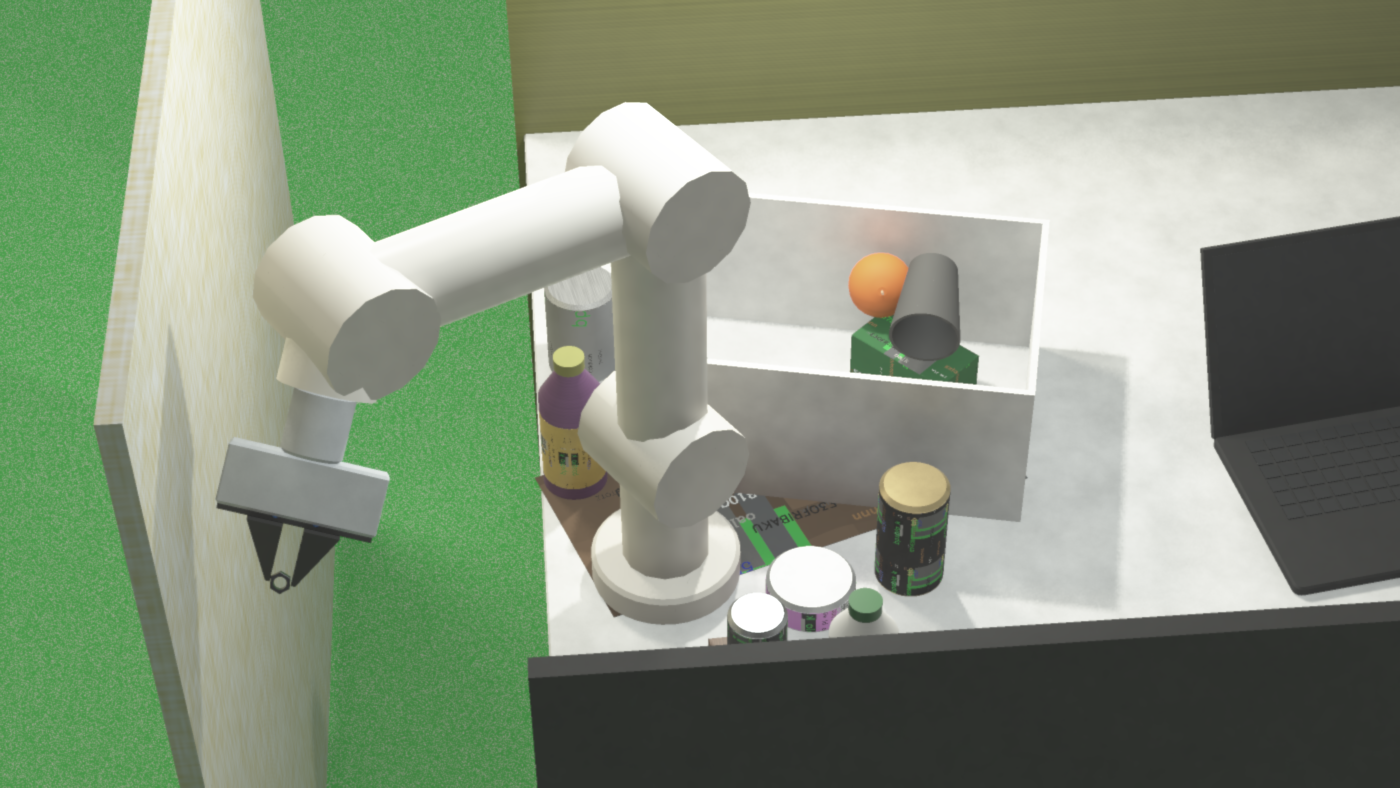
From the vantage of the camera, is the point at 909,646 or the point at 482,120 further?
the point at 482,120

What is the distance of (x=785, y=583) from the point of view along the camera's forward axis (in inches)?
92.98

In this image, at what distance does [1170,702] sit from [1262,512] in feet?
1.869

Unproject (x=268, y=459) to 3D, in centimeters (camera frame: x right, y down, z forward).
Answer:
(-35.1, 5.3, 205.1)

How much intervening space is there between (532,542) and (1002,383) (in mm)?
888

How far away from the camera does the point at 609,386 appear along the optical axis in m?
2.288

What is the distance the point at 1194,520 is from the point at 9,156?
2.165 m

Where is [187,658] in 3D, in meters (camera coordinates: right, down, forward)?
(-0.407, 0.210, 2.002)

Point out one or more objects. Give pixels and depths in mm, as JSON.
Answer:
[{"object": "can", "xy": [811, 586], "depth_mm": 2359}]

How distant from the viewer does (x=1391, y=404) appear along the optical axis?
256.2 cm

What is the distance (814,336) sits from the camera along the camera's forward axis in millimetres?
2661

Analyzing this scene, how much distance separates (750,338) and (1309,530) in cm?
61.0

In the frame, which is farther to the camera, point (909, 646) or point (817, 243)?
point (817, 243)

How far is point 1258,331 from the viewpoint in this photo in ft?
8.240

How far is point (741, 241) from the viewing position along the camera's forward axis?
2608mm

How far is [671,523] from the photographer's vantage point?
2277mm

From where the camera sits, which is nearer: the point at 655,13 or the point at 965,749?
the point at 965,749

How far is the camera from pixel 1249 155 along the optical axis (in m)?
2.887
